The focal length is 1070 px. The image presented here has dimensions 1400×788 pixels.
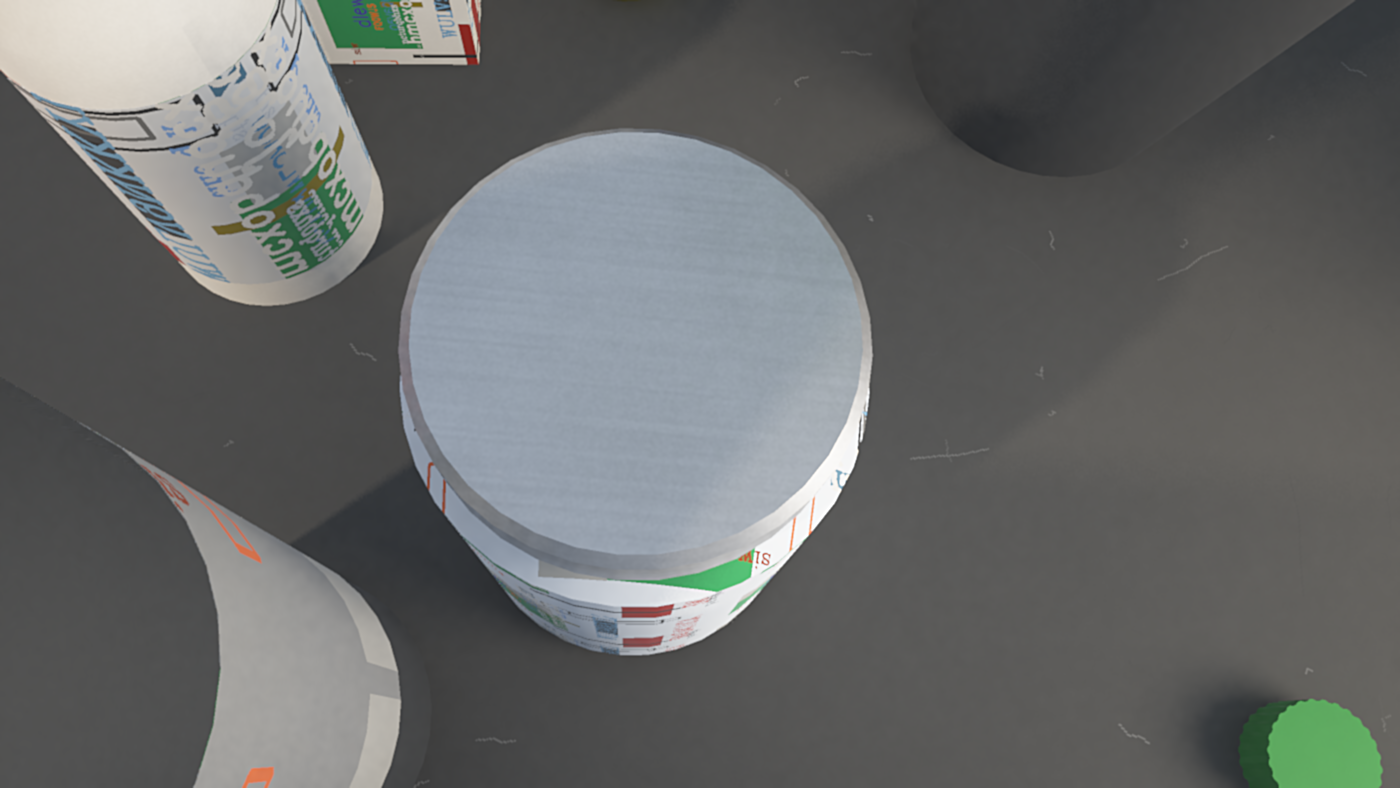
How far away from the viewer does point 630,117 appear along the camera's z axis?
0.331 meters

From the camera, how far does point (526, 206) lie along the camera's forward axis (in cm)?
17.8

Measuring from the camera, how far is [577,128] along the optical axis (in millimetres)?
329

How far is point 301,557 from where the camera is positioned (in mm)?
206

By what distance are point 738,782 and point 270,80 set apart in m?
0.200

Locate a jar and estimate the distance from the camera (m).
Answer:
[634, 381], 0.170 m

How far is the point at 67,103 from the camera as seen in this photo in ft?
0.688

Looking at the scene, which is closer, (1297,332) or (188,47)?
(188,47)

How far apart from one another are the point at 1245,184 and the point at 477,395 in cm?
27.7

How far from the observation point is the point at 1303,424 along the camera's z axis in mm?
314

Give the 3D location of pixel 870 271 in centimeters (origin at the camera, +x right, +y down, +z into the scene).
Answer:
(5.1, -3.7, 32.0)

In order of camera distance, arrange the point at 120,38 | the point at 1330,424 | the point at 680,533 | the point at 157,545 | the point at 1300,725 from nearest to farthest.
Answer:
the point at 157,545
the point at 680,533
the point at 120,38
the point at 1300,725
the point at 1330,424

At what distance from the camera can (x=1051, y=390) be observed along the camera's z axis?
1.023ft

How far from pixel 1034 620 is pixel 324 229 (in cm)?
21.8

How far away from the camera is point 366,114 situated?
325 mm

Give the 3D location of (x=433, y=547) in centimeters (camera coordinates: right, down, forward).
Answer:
(-7.2, 4.1, 28.6)

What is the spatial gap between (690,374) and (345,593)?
99mm
